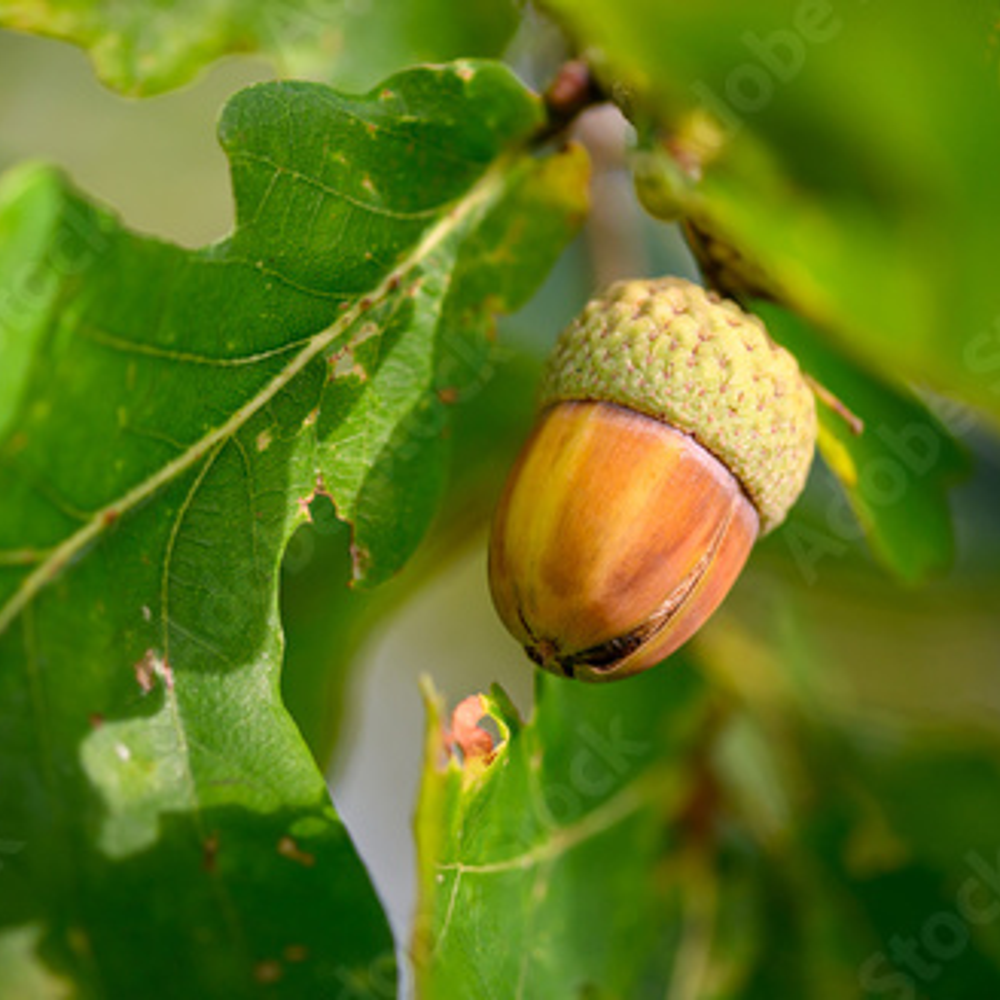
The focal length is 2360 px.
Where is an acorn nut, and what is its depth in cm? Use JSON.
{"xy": [647, 477], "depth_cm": 14.3}
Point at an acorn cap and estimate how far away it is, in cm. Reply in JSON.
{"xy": [696, 382], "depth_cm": 14.6}
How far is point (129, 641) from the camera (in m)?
0.140
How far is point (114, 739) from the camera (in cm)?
14.0
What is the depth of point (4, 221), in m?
0.142
